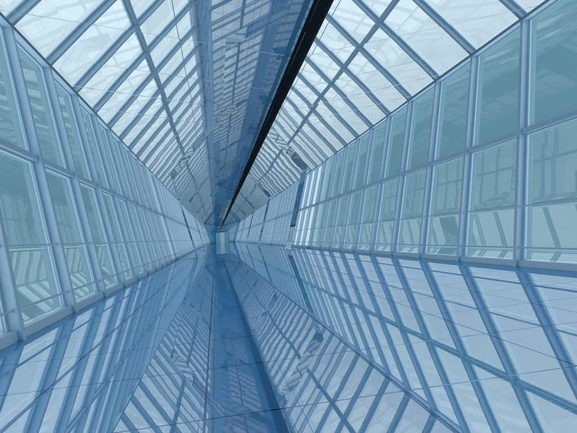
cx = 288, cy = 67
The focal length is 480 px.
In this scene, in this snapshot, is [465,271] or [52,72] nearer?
[465,271]

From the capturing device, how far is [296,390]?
8.54ft

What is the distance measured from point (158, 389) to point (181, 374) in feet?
1.01

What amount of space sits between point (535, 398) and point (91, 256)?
27.4 feet

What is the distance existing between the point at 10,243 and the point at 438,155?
89.4ft

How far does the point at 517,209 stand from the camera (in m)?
8.14

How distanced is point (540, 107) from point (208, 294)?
140ft

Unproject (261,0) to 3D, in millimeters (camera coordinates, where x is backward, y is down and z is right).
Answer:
(-6171, -872, -346)

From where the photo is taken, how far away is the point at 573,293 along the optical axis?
4882mm

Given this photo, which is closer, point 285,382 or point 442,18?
point 285,382

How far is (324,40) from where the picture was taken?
24.3 feet

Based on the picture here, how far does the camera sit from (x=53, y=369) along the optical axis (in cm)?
356

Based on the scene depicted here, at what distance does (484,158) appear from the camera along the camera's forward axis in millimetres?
37232

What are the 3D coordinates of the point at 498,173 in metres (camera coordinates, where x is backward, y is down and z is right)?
(-37.18, 8.27, 16.40)

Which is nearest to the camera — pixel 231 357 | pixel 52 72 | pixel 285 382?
pixel 285 382

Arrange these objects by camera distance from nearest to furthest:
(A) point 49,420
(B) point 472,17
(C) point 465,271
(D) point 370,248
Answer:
(A) point 49,420
(C) point 465,271
(B) point 472,17
(D) point 370,248

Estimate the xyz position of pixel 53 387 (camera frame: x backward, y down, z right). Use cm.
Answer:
(-307, 205, -151)

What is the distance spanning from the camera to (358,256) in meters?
14.0

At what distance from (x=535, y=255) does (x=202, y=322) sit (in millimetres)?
38450

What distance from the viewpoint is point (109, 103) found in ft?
40.3

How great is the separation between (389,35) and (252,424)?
6551mm

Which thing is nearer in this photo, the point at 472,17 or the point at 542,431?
the point at 542,431

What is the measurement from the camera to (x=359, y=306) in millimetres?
5209
